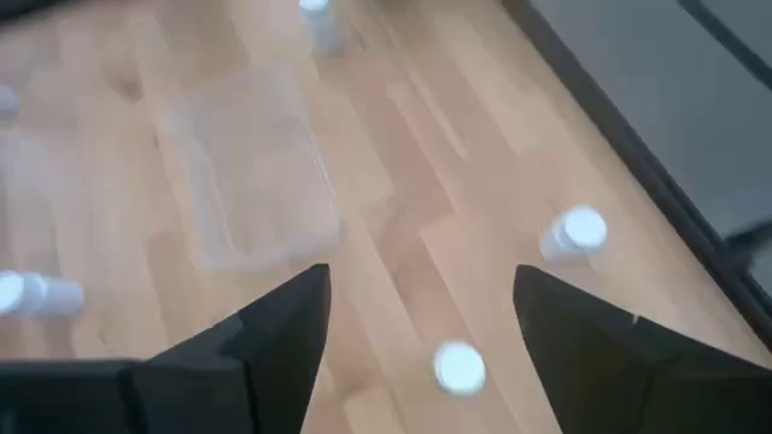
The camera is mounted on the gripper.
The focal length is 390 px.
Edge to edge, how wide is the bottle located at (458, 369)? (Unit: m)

0.049 metres

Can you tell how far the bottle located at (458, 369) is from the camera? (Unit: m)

0.371 metres

